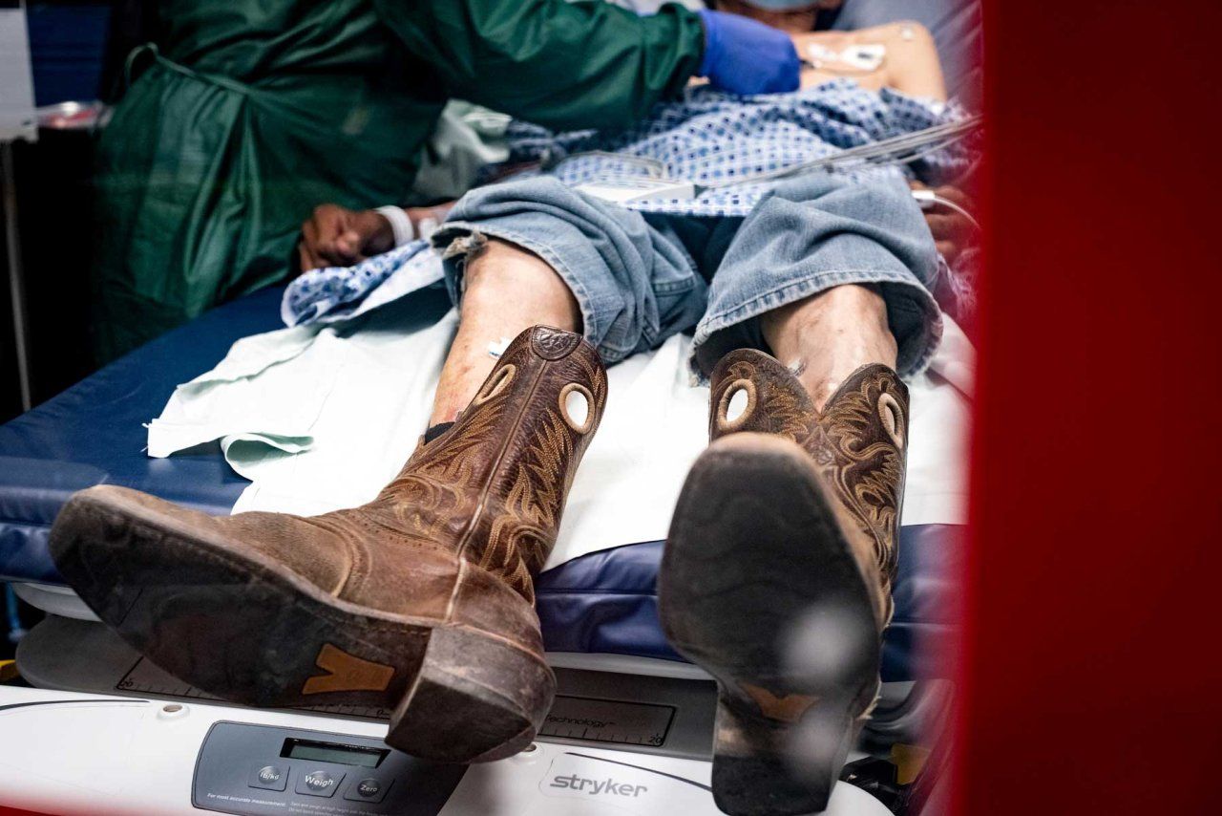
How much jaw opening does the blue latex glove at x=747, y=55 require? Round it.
11 cm
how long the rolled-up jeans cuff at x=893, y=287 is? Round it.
19 cm
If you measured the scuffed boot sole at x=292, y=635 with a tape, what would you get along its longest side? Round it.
30 cm
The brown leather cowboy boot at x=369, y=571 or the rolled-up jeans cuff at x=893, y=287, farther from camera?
the rolled-up jeans cuff
